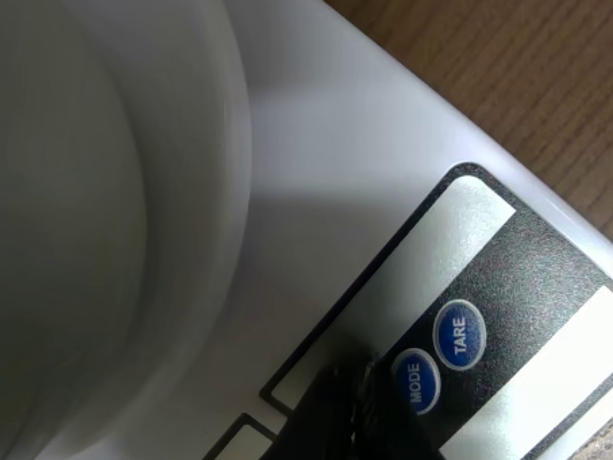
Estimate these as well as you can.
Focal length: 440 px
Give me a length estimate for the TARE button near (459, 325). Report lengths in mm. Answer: 15
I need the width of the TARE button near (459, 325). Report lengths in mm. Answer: 11
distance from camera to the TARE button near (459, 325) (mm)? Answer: 91
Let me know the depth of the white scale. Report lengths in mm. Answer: 89
